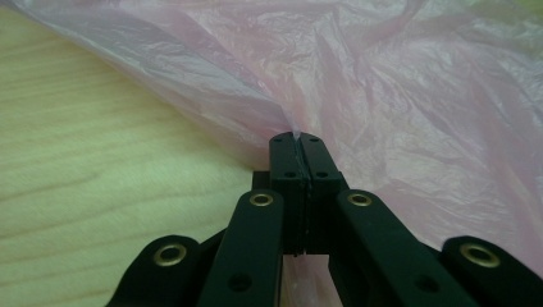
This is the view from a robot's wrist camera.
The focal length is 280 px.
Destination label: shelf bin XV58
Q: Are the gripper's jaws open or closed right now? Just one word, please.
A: Closed
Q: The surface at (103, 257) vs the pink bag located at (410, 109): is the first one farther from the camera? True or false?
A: false
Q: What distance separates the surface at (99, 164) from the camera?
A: 110 mm
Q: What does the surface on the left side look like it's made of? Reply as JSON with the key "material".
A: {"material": "wood"}
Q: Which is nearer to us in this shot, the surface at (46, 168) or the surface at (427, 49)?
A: the surface at (46, 168)
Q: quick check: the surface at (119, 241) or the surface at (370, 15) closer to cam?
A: the surface at (119, 241)
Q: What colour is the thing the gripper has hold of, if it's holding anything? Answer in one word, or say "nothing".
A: Pink
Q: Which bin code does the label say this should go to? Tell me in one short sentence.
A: It should go to shelf bin XV58.
